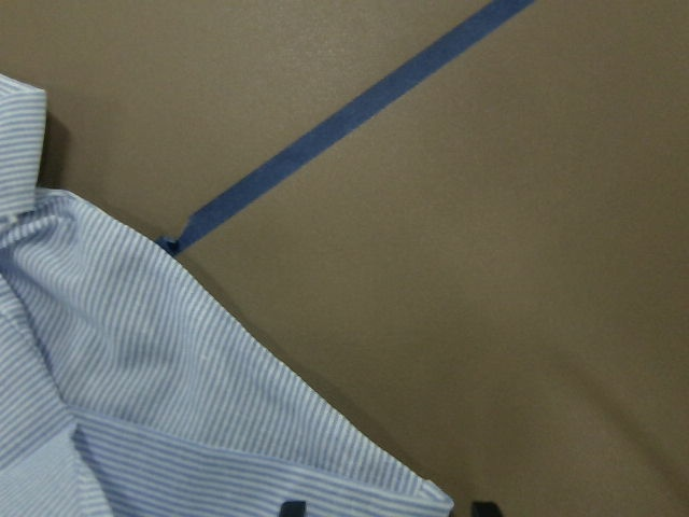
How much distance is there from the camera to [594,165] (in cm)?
17.6

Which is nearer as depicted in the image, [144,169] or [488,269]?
[488,269]

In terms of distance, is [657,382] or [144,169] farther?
[144,169]

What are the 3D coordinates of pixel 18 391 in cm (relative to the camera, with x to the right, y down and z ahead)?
(-11.1, 4.6, 16.9)

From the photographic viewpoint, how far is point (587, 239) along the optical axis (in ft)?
0.564

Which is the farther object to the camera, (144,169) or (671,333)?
(144,169)

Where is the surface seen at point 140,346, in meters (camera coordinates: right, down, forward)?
(-0.072, 0.031, 0.175)

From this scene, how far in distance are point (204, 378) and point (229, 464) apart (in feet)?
0.097

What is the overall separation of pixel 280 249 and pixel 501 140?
3.52 inches

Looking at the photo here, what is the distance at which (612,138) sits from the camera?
0.177 m

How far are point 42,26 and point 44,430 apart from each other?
0.165 m

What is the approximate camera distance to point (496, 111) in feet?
0.599

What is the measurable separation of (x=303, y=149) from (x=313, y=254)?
41 millimetres

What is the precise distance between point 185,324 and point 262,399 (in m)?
0.037

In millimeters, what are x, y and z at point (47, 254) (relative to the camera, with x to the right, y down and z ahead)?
(-108, -1, 181)

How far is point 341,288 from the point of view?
178mm

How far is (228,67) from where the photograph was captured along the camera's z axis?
0.649 ft

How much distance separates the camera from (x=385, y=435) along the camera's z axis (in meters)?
0.168

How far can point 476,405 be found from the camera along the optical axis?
16.7 centimetres

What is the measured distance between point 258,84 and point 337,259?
0.077 metres

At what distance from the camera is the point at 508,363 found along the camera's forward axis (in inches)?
6.61
